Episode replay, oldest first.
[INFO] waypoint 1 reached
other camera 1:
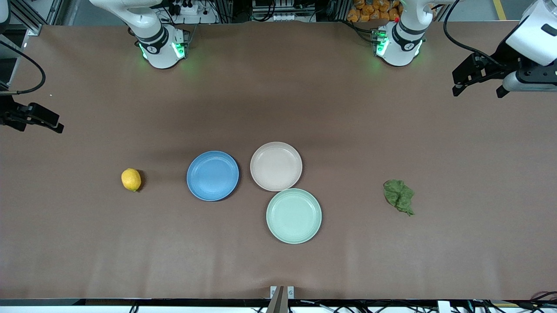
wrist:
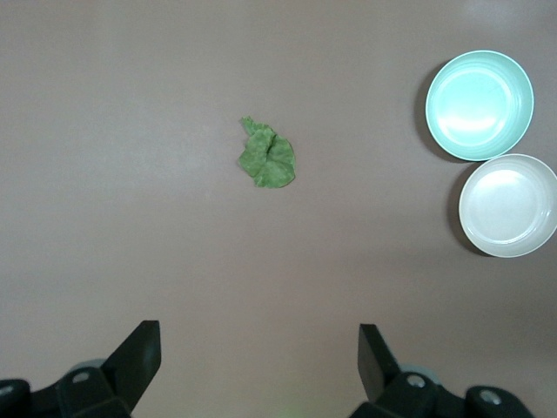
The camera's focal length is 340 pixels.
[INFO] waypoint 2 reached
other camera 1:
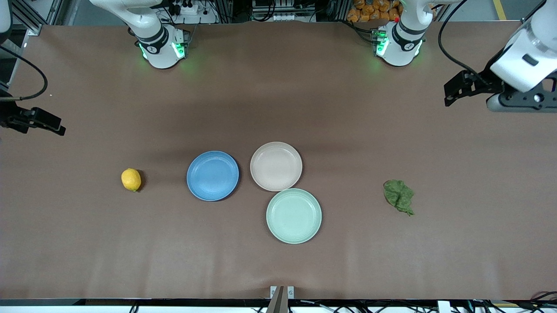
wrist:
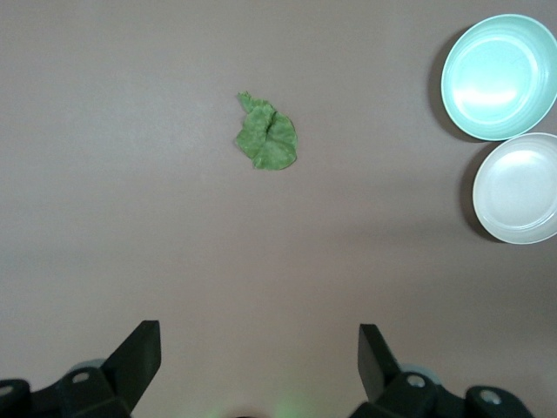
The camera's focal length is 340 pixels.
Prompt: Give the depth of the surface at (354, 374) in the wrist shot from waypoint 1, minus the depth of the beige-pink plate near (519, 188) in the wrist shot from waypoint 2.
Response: 94 millimetres.

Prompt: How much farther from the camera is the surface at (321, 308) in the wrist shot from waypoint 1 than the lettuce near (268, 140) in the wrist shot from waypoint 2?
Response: 94 millimetres.

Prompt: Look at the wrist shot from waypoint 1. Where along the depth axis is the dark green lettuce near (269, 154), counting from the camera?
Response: Roughly 642 millimetres.

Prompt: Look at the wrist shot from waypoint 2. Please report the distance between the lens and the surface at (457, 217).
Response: Roughly 625 millimetres.

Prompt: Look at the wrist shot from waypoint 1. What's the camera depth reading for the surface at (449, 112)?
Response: Roughly 636 millimetres.

